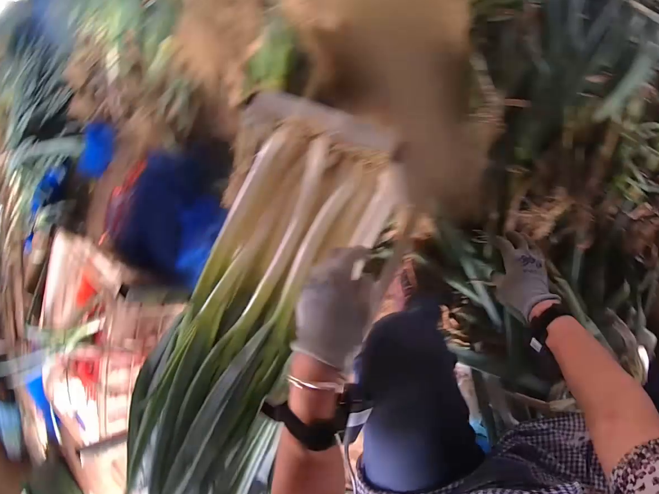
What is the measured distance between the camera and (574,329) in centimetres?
31.5

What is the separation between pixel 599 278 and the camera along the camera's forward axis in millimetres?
583

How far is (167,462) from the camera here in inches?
17.00

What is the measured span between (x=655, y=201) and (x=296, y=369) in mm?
941

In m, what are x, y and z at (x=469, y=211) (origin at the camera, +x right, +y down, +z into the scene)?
(0.274, -0.069, 0.631)

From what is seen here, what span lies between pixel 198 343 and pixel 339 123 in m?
0.426

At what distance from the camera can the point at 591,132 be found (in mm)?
572

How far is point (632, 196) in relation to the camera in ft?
1.895

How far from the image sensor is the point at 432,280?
0.729 meters

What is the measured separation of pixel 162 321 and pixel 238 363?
427mm

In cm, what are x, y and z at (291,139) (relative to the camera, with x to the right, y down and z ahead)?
(-7.3, -18.5, 58.2)

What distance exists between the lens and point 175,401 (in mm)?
468

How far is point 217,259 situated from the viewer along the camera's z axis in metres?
0.573

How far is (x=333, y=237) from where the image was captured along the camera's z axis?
56.4 cm

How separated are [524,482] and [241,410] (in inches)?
15.98

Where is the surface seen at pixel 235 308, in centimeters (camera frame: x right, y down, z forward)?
(-17.0, 10.7, 58.8)
